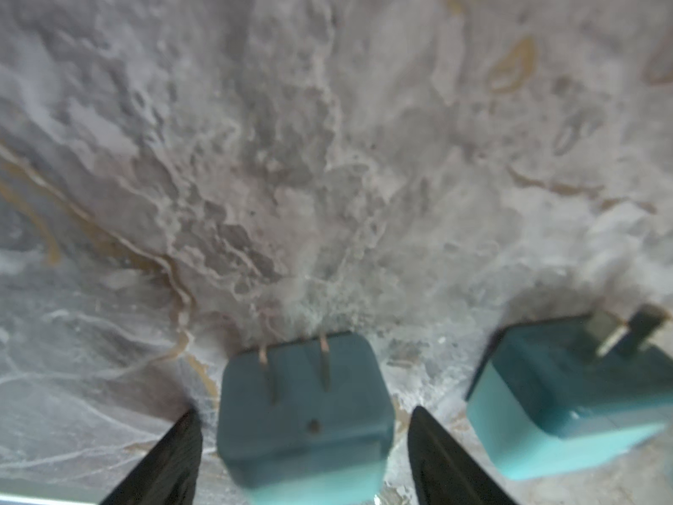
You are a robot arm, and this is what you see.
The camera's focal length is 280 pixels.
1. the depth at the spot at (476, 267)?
8.2 cm
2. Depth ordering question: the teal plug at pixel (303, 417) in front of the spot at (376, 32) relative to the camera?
No
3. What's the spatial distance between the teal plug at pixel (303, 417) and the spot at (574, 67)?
8.8 cm
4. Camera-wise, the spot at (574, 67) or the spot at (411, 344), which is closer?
The spot at (574, 67)
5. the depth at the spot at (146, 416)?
8.5 cm
